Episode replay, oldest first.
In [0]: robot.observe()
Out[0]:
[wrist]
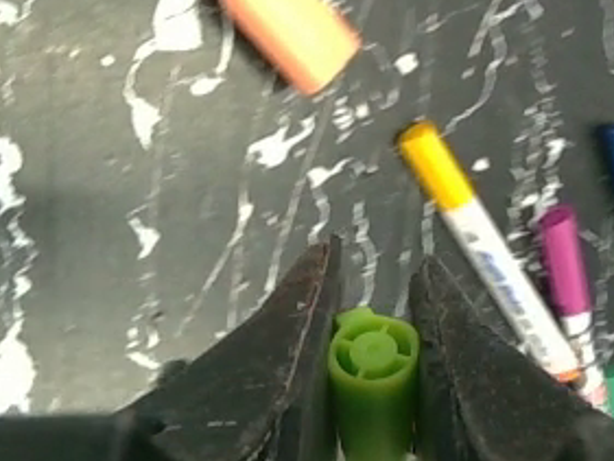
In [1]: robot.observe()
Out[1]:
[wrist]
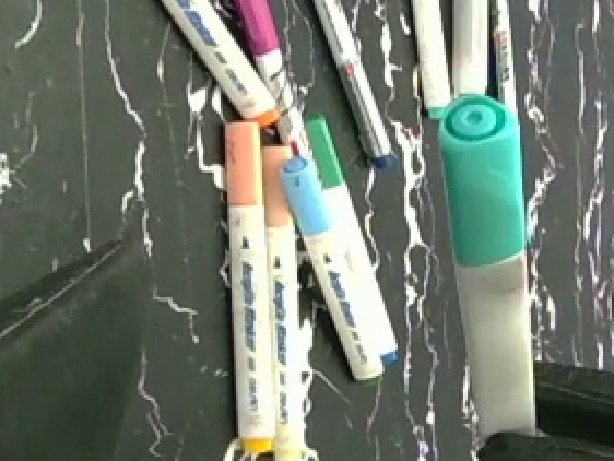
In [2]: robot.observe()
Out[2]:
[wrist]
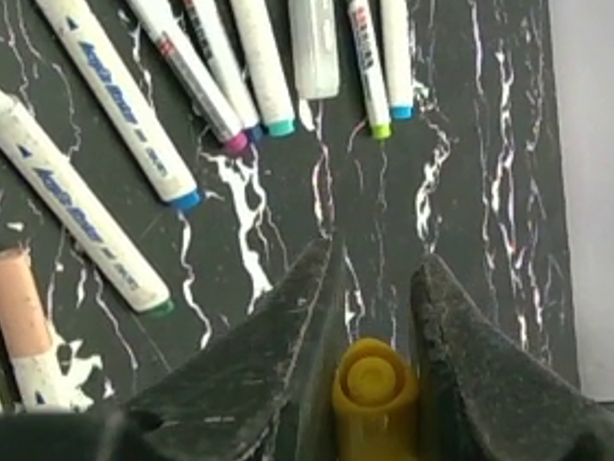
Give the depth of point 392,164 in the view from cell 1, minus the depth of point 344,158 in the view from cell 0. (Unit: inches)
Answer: 5.1 inches.
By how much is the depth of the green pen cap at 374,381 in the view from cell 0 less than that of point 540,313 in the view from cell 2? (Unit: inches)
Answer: 20.9 inches.
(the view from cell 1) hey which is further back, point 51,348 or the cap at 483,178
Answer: The cap at 483,178.
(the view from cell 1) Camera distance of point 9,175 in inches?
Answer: Around 9.7 inches.
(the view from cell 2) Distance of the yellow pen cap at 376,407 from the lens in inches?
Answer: Around 4.9 inches.
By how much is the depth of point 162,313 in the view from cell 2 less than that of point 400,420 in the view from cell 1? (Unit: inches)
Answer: 4.2 inches.
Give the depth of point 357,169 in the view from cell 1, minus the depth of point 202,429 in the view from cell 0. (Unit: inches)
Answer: 12.1 inches.
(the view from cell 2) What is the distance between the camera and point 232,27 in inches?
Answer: Around 13.5 inches.
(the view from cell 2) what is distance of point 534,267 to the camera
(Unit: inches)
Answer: Around 24.9 inches.
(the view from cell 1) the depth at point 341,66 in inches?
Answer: Around 14.2 inches.
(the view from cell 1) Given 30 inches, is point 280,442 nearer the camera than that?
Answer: Yes.
